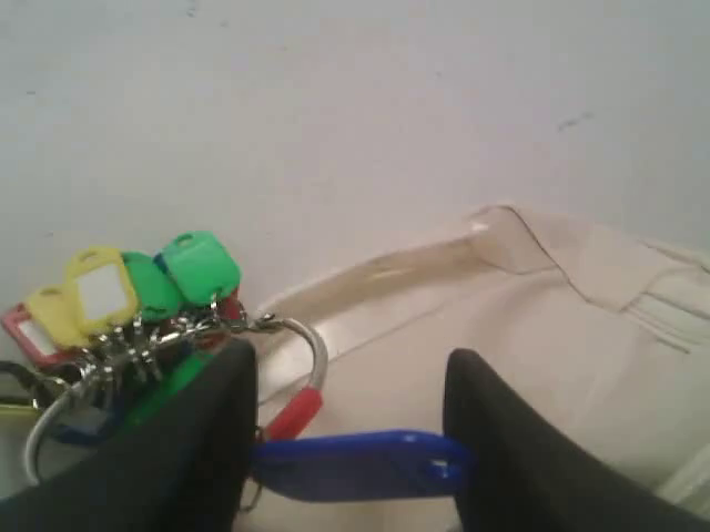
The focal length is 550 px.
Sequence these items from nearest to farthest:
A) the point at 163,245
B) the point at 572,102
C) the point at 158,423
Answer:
the point at 158,423, the point at 163,245, the point at 572,102

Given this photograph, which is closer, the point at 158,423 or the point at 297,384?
the point at 158,423

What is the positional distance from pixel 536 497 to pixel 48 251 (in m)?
0.212

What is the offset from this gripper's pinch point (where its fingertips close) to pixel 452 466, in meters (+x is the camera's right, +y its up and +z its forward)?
(0.018, -0.007, -0.025)

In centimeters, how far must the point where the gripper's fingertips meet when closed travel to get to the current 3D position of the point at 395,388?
14.0

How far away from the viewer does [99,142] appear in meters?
0.235

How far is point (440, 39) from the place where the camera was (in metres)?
0.300

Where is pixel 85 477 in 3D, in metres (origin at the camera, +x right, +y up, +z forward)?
(-0.033, -0.029, 0.068)

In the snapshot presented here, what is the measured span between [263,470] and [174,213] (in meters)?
0.158

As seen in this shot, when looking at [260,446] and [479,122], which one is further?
[479,122]

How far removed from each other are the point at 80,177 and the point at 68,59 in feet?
0.173

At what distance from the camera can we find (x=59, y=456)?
20.5 centimetres

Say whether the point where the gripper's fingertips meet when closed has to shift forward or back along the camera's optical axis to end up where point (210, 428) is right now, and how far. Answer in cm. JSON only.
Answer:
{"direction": "back", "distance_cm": 3.8}

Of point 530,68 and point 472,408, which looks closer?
point 472,408

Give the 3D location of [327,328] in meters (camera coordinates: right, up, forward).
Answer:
(-0.012, -0.040, 0.253)

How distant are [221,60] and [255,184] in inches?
2.41

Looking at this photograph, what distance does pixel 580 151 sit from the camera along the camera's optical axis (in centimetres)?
31.5

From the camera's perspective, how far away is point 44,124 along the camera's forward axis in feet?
0.753

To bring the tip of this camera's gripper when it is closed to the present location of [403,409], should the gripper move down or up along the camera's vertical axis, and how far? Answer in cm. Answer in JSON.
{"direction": "down", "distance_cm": 4.4}

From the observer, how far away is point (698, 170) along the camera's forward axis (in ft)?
1.116

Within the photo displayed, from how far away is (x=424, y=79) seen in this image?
0.959ft

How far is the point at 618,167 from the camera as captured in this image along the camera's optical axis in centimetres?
32.1

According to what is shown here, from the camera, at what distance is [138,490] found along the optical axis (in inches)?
2.55

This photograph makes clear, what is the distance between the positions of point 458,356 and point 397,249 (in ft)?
0.515

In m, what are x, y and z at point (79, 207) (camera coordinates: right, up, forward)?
(-0.113, 0.015, 0.228)

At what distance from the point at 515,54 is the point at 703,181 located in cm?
14.4

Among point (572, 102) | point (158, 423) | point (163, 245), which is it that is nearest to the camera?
point (158, 423)
